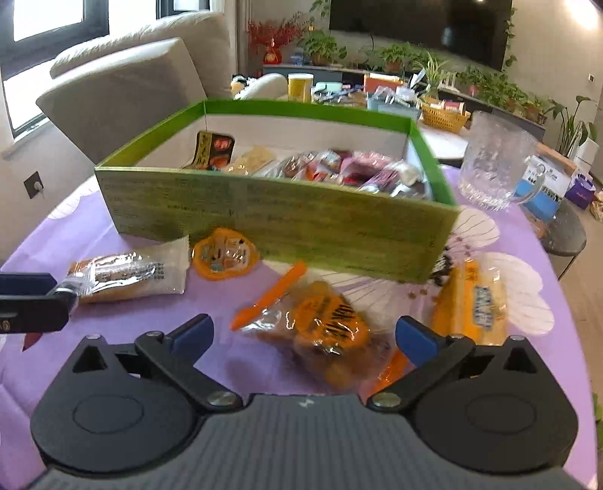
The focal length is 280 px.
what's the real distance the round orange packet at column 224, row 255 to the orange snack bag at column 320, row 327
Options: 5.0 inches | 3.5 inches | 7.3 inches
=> 3.5 inches
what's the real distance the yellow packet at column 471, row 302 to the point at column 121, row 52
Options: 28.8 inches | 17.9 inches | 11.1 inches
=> 28.8 inches
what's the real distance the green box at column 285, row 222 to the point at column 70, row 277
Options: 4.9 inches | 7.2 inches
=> 7.2 inches
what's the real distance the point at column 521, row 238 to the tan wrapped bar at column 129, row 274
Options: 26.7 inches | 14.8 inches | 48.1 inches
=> 14.8 inches
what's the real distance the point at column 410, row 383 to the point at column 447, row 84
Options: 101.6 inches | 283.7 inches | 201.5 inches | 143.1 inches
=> 101.6 inches
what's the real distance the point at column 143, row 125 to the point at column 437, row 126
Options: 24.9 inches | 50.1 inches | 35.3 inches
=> 35.3 inches
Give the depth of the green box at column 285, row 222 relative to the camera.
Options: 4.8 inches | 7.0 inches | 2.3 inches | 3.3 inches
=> 7.0 inches
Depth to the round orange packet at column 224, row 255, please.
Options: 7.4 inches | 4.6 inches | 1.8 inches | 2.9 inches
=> 7.4 inches
